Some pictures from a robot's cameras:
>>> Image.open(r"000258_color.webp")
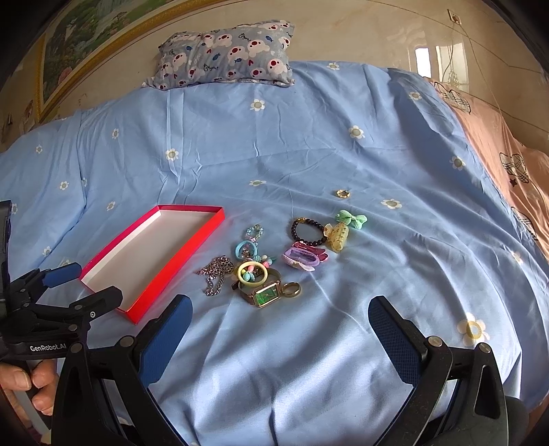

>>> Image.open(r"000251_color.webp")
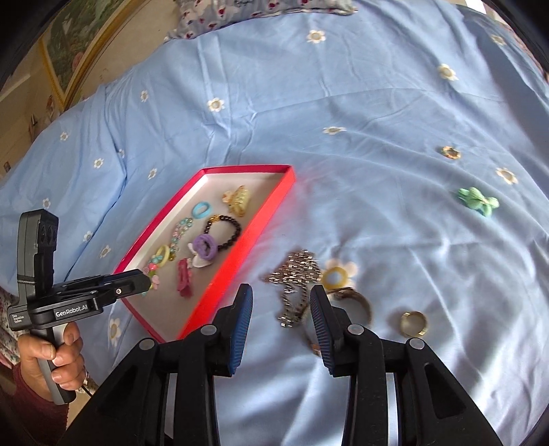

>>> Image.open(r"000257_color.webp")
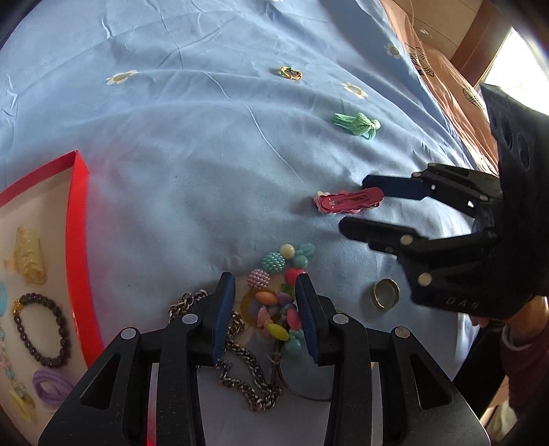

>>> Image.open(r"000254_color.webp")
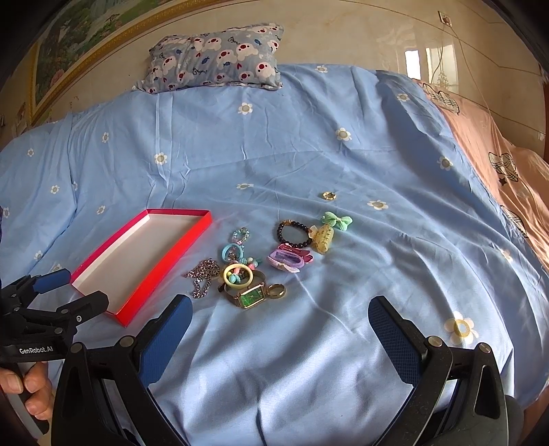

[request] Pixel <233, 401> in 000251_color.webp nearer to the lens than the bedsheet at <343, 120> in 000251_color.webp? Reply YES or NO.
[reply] YES
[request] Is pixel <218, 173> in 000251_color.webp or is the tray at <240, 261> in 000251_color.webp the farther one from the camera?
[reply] Pixel <218, 173> in 000251_color.webp sits farther back.
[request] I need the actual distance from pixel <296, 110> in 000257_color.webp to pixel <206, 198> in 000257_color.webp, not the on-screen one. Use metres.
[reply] That's roughly 0.125 metres.
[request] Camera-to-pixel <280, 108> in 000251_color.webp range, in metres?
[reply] I'd say 0.445 metres.
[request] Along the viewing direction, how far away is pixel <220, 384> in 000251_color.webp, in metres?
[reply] It's 0.141 metres away.
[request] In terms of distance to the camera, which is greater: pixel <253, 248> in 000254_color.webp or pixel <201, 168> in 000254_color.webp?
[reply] That would be pixel <201, 168> in 000254_color.webp.
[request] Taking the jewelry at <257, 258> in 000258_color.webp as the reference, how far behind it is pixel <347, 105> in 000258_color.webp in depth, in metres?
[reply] Looks like 0.246 metres.
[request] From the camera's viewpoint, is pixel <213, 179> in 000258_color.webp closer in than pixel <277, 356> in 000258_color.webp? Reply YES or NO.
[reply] NO
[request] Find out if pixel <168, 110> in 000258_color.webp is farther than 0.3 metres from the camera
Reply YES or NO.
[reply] YES
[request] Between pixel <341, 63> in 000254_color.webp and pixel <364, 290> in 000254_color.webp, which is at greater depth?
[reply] Farther: pixel <341, 63> in 000254_color.webp
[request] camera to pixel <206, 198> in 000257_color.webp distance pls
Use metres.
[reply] About 0.138 metres from the camera.
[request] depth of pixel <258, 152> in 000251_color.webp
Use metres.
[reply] Maybe 0.394 metres.
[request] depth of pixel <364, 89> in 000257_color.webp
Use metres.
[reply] About 0.272 metres from the camera.
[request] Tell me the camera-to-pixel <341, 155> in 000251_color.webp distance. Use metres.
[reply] Close to 0.300 metres.
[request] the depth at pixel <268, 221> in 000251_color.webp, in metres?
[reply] Maybe 0.271 metres.
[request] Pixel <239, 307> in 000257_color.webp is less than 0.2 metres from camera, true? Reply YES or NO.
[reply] YES
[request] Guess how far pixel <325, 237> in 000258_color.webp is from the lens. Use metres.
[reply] I'd say 0.330 metres.
